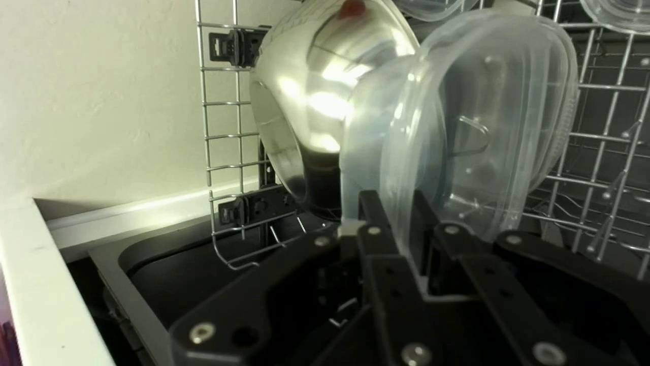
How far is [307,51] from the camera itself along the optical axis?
315 millimetres

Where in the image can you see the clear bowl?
(487, 101)

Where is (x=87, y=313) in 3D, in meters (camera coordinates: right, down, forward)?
(-0.168, 0.091, 0.262)

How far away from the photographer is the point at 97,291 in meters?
0.385

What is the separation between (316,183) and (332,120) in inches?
2.21

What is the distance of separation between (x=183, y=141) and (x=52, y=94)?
6.44 inches

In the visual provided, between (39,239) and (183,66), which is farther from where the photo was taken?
(183,66)

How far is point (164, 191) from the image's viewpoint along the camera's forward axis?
21.96 inches

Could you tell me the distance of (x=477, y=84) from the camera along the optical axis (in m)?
0.181

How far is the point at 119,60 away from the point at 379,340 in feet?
1.690

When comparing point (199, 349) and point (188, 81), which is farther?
point (188, 81)

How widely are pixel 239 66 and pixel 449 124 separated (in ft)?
1.067

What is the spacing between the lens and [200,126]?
0.563 metres

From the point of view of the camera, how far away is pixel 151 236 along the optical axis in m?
0.471

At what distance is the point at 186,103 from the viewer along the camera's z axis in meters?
0.539

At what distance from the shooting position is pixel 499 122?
188 millimetres

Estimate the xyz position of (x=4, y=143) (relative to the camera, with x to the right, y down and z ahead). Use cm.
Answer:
(-36.7, -4.6, 42.4)

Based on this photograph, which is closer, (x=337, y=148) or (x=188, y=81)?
(x=337, y=148)
